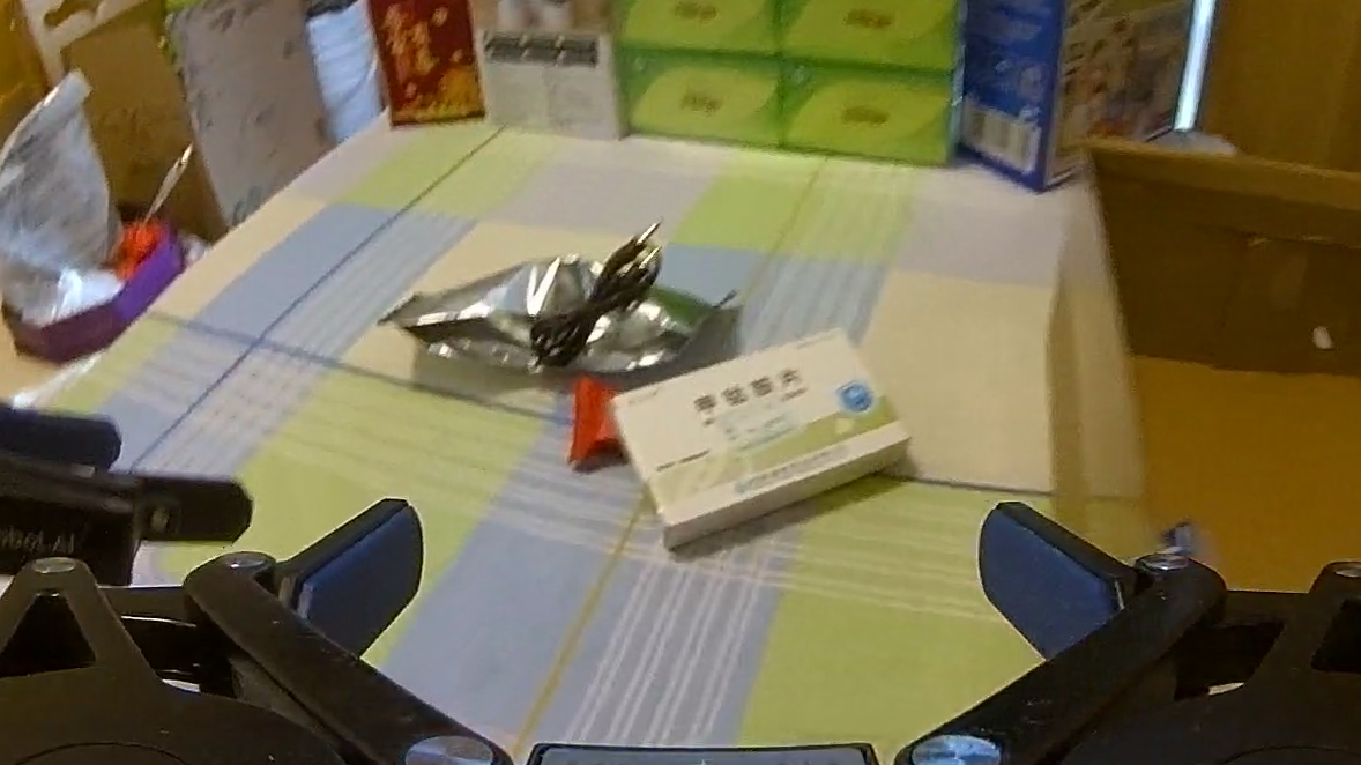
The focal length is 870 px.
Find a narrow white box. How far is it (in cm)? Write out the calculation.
Pixel: (726, 443)
Endpoints: (639, 473), (877, 387)
Size in pixels = √((877 − 639)² + (473 − 387)²) = 253 px
Real size ≈ 12.0 cm
Distance from the camera = focal length × real size ÷ size in pixels = 870 × 12.0 ÷ 253 = 41.3 cm
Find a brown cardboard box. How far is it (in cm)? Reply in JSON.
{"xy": [1291, 359], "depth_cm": 41.6}
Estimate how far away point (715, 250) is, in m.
0.571
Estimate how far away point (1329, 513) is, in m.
0.340
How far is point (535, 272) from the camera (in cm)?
47.6
